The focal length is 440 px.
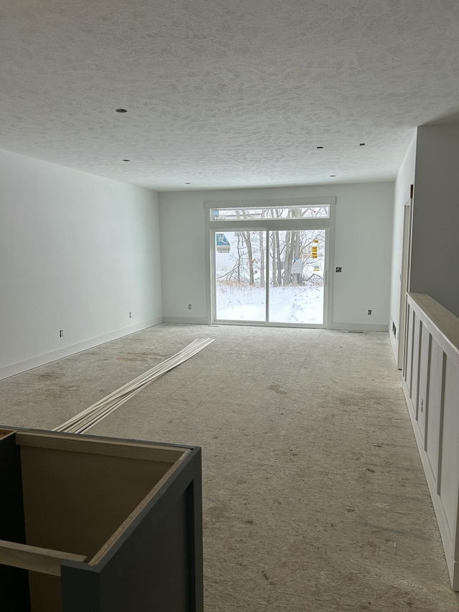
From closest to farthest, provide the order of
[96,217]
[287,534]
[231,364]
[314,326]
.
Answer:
[287,534]
[231,364]
[96,217]
[314,326]

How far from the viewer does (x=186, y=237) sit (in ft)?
29.7

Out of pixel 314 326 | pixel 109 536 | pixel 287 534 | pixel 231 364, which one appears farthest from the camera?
pixel 314 326

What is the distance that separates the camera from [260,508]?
2629 mm

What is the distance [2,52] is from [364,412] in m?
3.96

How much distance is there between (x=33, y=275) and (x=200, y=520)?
5.10 metres

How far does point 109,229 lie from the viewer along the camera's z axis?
7.36m

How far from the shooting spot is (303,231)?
845cm

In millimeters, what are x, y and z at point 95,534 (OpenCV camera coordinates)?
(-463, 788, 1499)

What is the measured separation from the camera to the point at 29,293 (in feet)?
18.5

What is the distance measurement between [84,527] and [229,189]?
775 cm

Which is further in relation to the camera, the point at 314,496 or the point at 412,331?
the point at 412,331

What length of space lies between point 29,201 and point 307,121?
144 inches

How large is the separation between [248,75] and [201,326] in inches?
248

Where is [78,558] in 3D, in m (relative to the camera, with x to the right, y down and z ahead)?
(-0.33, 0.55, 0.94)

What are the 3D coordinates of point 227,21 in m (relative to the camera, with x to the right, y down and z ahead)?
(-0.01, -1.47, 2.26)

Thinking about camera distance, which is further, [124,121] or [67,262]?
[67,262]

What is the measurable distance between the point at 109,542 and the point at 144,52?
2.63 metres

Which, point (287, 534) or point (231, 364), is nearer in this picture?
point (287, 534)

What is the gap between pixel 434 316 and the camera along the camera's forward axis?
2939 mm

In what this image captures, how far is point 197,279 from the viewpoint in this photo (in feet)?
29.9

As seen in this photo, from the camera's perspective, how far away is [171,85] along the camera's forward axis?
3.13 m

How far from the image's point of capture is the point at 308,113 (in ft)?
12.7
